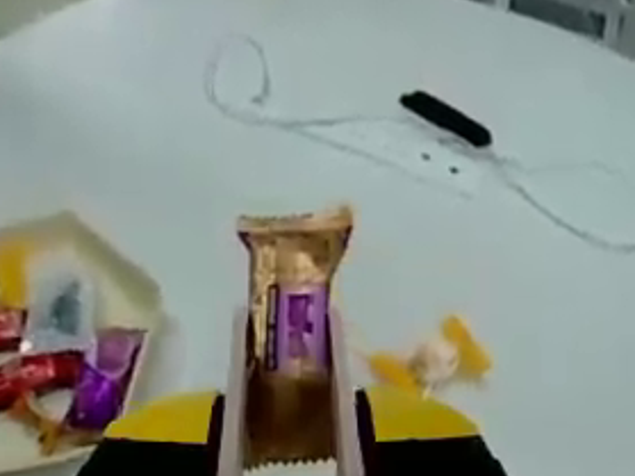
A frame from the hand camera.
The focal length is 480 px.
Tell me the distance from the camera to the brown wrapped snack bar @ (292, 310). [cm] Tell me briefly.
Its depth is about 14 cm.
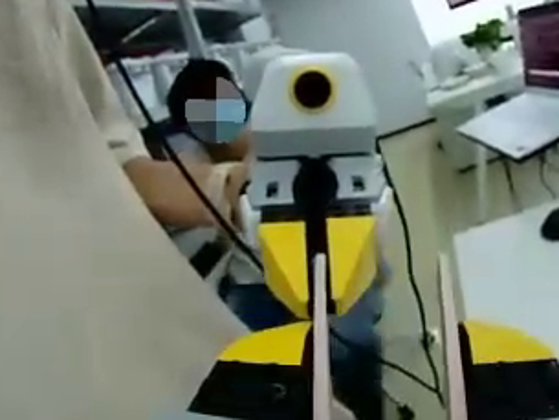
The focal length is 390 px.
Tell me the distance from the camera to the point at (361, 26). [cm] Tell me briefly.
Its depth is about 402 cm.
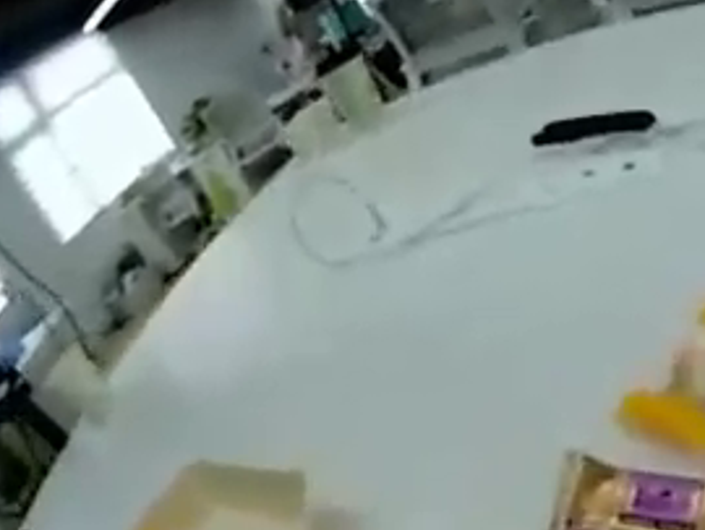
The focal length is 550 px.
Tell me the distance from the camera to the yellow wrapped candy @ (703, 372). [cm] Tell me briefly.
Its depth is about 17 cm.
